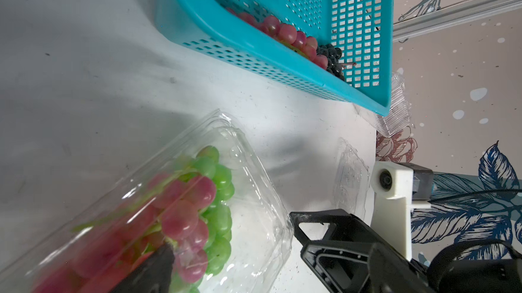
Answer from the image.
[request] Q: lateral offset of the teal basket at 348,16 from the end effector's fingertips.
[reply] Around 5.5 in right.
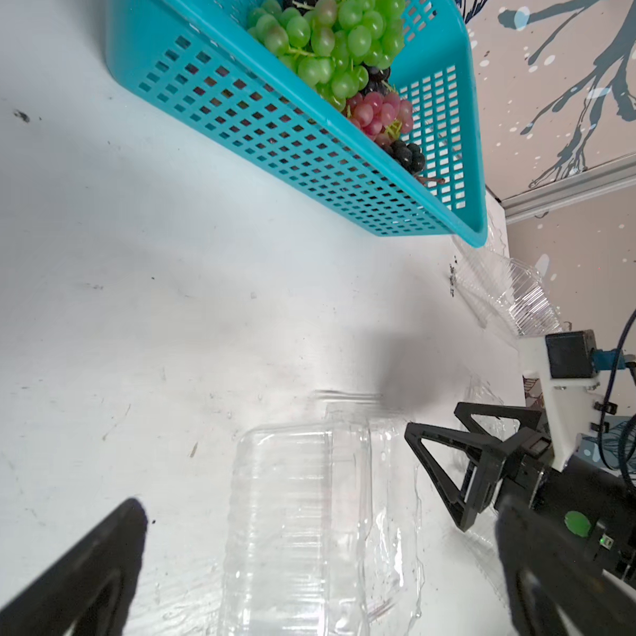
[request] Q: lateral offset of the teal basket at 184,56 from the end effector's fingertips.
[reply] Around 2.6 in left.
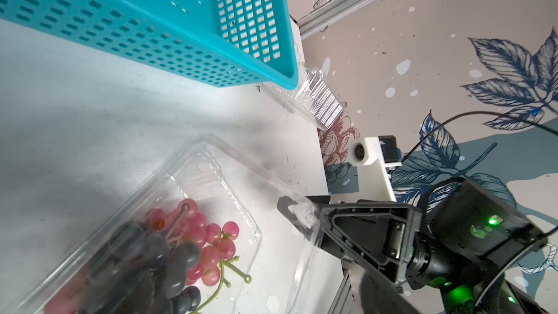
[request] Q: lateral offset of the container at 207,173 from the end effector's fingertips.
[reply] Around 2.3 in left.
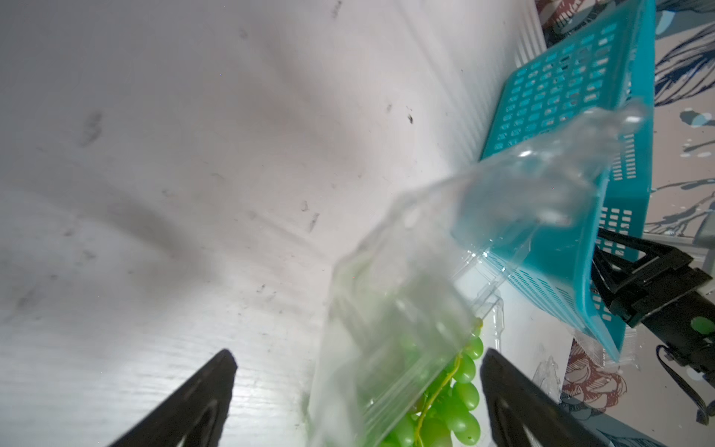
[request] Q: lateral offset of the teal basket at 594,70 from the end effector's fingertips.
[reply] Around 7.4 in right.
